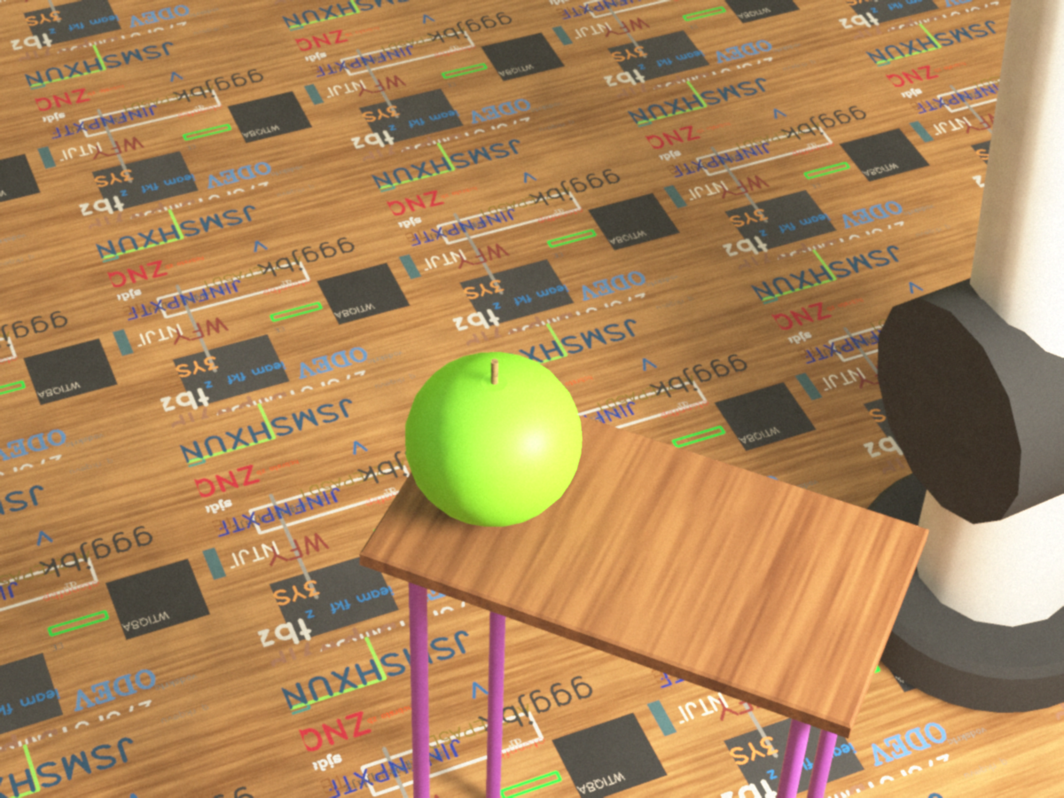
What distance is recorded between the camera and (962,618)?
1036 millimetres

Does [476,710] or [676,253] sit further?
[676,253]

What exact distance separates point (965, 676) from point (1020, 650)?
1.15 inches

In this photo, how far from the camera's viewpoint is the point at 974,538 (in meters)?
1.001

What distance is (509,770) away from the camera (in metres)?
1.011

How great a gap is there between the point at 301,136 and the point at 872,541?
65.3cm

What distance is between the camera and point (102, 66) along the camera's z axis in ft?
4.488

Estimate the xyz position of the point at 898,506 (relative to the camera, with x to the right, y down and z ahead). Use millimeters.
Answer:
(184, 54, 1084)

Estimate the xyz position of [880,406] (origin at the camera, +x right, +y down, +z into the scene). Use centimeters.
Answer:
(19.1, 0.4, 118.0)

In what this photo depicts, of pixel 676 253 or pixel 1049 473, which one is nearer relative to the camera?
pixel 1049 473

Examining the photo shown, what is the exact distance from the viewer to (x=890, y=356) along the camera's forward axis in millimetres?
973

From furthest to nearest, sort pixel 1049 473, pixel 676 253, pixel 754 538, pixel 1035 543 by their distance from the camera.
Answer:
1. pixel 676 253
2. pixel 1035 543
3. pixel 1049 473
4. pixel 754 538

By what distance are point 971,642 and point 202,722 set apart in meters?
0.367

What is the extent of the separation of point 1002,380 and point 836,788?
226 mm

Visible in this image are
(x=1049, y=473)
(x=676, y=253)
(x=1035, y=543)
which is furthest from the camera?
(x=676, y=253)

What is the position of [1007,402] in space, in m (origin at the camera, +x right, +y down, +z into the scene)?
(0.198, 0.002, 0.899)

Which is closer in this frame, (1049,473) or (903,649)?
(1049,473)

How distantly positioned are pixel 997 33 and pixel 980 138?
112 mm

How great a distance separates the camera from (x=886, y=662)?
105.2cm

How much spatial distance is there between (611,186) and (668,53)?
13.8cm

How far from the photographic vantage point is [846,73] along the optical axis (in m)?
1.384

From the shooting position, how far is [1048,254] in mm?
878

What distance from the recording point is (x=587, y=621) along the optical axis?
29.04 inches
